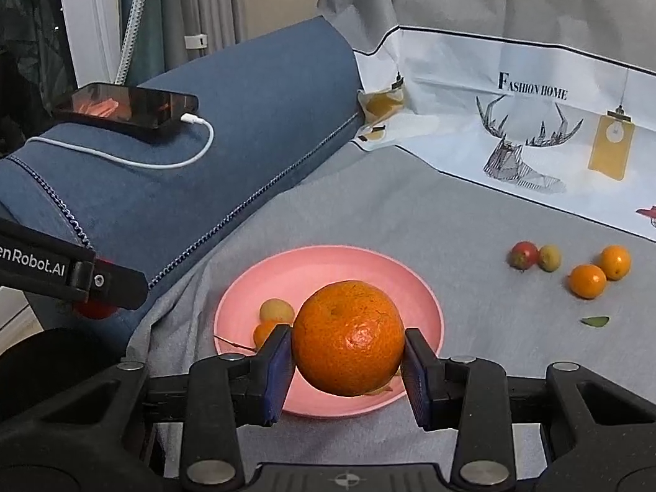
Input: Before I do anything, I need to know how wide the orange fruit at (347, 338) is. Answer in centimetres.
Output: Approximately 3.2 centimeters
Input: which is deeper the orange fruit at (347, 338) or the red fruit at (524, 257)
Output: The red fruit
